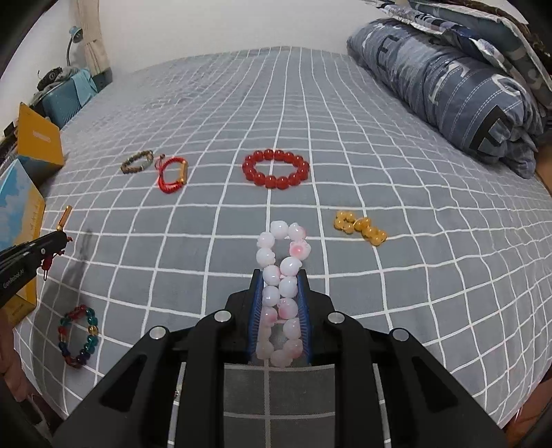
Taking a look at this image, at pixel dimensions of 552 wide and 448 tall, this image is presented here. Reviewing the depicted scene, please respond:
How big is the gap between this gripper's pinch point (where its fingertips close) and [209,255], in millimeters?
78

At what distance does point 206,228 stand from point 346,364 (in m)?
0.172

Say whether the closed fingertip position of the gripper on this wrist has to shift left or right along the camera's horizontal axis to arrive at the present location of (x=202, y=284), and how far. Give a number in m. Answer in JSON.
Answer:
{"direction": "left", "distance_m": 0.065}

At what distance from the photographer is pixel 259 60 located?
2.309 ft

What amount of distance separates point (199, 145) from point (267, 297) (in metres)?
0.272

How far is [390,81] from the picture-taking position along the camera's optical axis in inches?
21.26

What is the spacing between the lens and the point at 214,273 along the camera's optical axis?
16.4 cm

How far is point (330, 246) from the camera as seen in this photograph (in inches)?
7.26

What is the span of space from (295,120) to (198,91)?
15.55 inches

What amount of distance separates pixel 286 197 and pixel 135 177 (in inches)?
8.51

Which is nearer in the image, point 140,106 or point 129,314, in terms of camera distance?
point 129,314

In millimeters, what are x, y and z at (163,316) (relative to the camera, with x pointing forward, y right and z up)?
(138, -93, -73)

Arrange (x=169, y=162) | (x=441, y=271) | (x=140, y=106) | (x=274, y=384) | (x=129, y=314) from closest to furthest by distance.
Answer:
1. (x=274, y=384)
2. (x=129, y=314)
3. (x=441, y=271)
4. (x=169, y=162)
5. (x=140, y=106)

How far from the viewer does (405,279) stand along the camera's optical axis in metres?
0.161

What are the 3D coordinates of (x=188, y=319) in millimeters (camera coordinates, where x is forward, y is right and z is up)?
(139, -71, -73)

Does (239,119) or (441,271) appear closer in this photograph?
(441,271)

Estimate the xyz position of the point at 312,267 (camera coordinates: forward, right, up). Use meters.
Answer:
(0.171, 0.025, -0.035)

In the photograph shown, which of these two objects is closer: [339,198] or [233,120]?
[339,198]

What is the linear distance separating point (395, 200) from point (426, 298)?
117mm

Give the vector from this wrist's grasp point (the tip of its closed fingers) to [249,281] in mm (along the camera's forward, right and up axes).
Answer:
(33, -27, -8)

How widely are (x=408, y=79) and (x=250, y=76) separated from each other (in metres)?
0.517

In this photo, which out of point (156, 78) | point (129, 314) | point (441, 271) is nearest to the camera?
point (129, 314)

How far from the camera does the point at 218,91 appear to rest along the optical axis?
515 millimetres

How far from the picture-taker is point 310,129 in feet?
1.079

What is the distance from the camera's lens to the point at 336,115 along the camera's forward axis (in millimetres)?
388

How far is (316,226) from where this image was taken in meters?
0.197

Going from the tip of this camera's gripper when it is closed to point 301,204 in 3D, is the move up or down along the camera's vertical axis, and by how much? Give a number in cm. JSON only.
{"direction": "up", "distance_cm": 5.7}
